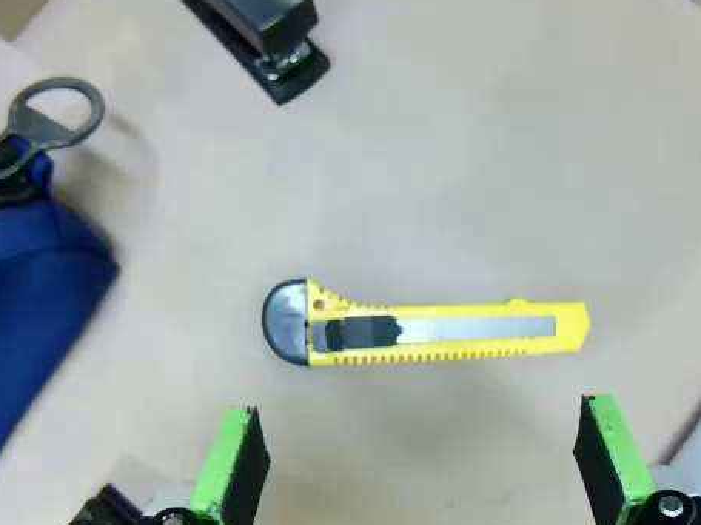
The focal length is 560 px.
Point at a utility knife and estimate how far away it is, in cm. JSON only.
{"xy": [425, 331], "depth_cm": 24.6}
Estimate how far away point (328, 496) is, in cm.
23.8
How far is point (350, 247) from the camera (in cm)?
25.1
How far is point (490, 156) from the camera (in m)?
0.26
